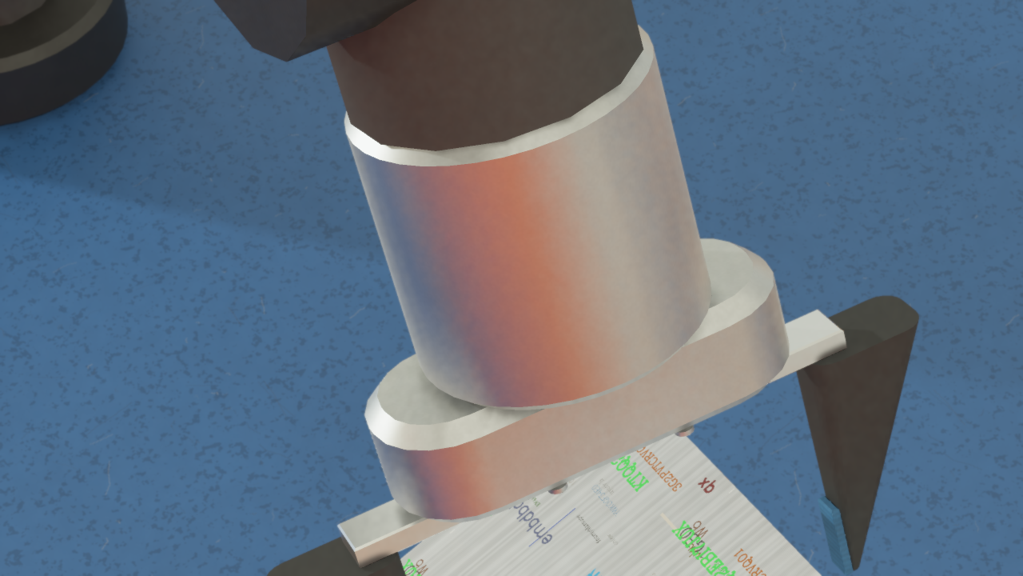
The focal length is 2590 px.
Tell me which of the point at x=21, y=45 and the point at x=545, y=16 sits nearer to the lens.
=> point at x=545, y=16
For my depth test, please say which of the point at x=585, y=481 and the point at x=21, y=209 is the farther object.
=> point at x=21, y=209
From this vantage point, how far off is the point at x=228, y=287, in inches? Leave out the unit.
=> 39.6
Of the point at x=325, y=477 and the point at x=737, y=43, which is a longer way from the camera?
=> point at x=737, y=43
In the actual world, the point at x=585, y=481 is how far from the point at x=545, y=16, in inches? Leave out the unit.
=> 7.7
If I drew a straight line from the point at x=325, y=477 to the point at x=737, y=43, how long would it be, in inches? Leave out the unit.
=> 11.3
